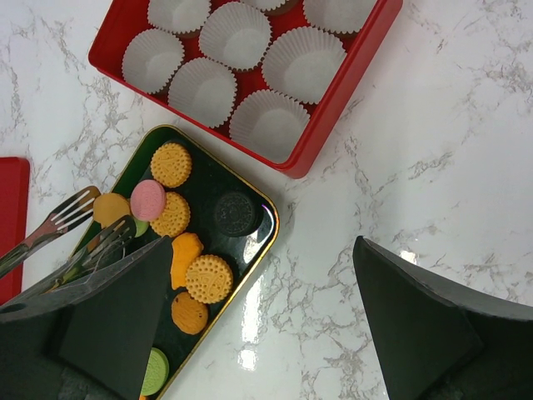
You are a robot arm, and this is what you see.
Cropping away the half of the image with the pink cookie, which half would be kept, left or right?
right

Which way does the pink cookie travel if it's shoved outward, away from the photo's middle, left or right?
left

